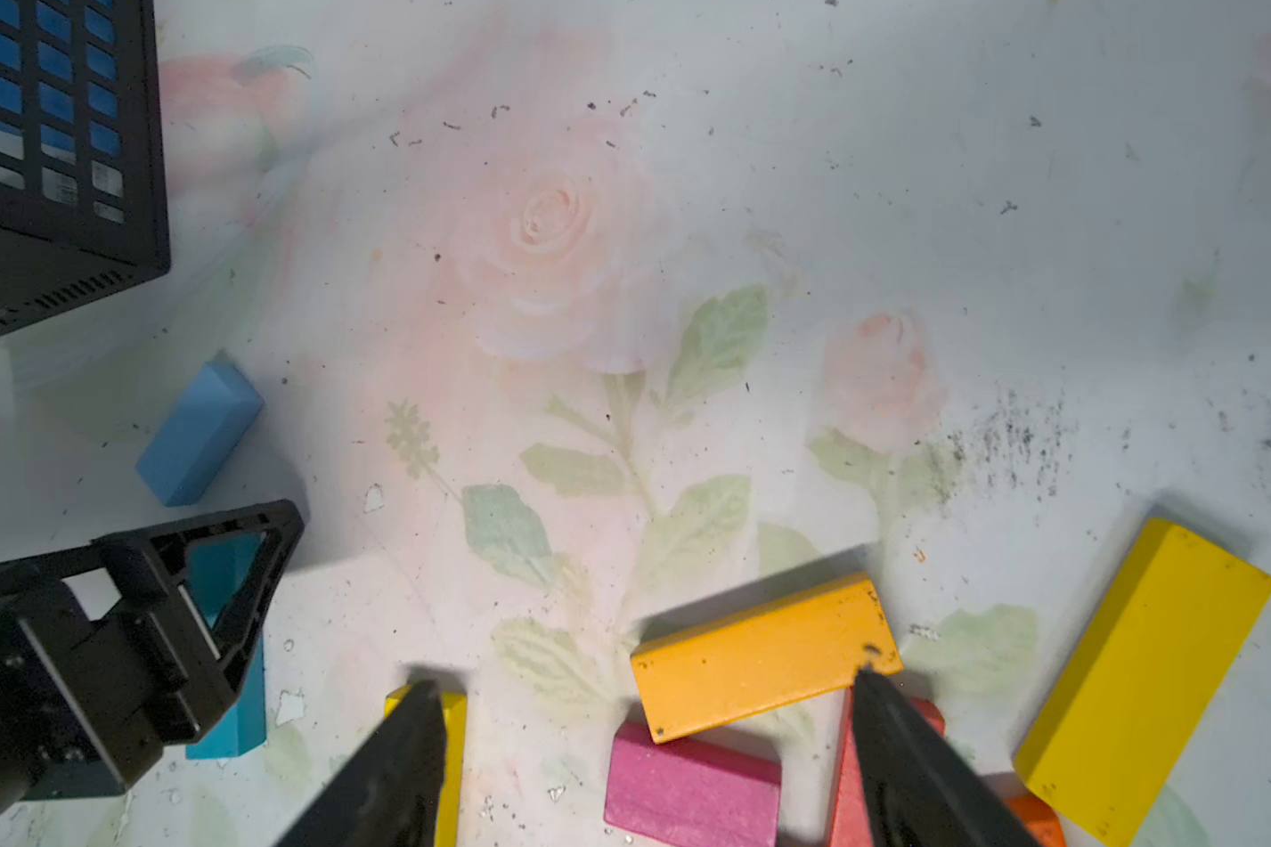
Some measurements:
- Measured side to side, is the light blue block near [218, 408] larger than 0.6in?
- yes
